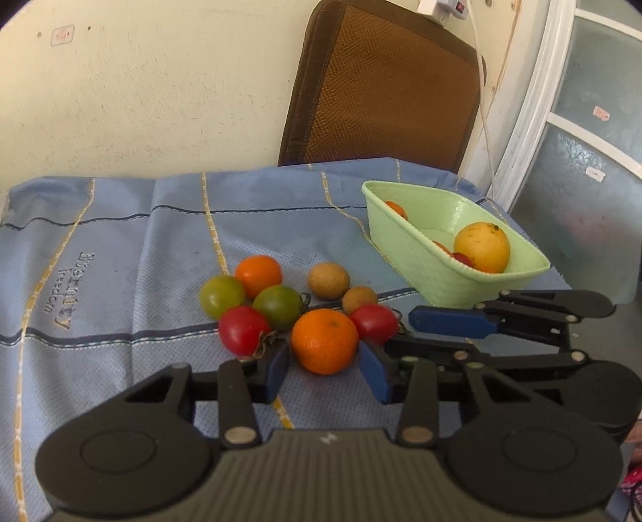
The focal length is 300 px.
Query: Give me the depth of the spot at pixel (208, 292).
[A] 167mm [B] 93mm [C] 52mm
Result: [A] 167mm
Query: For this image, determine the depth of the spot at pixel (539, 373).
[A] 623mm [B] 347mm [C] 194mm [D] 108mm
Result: [D] 108mm
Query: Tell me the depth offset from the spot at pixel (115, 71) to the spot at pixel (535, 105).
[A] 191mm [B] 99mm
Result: [A] 191mm
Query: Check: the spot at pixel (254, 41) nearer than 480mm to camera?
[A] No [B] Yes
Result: [B] Yes
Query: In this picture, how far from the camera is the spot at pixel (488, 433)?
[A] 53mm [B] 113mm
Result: [A] 53mm
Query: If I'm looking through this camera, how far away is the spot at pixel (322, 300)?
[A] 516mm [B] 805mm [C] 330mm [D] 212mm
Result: [D] 212mm
